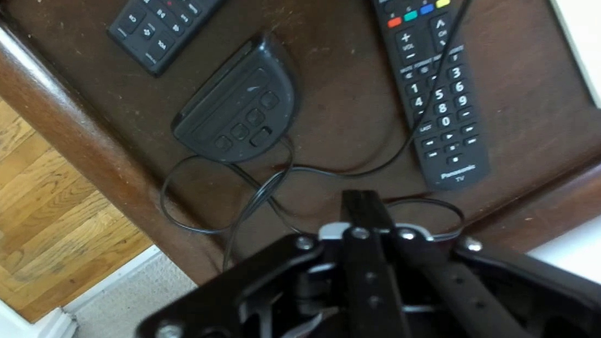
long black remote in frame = yes
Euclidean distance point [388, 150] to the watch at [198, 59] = watch not found
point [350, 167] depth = 33.9 centimetres
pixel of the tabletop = [336, 120]
